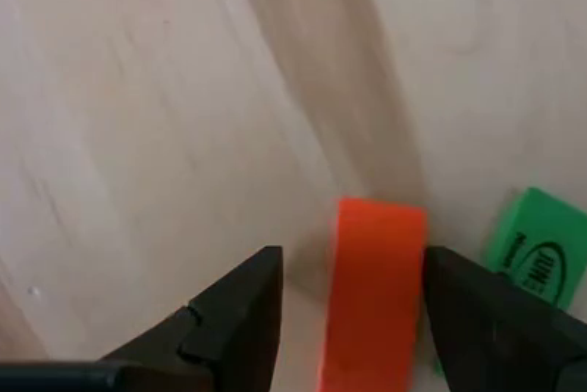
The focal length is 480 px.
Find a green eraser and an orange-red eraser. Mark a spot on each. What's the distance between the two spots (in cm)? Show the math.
Green eraser: at (545, 240), depth ≈ 10.6 cm
Orange-red eraser: at (366, 367), depth ≈ 10.3 cm
Gap in the image plane ≈ 4.9 cm
Depth gap = 10.6 - 10.3 = 0.3 cm
Distance = sqrt(gap in the image plane^2 + depth gap^2) = sqrt(4.9^2 + 0.3^2) = 4.9 cm
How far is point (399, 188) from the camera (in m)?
0.111
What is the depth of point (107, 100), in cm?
11.2
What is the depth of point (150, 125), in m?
0.112
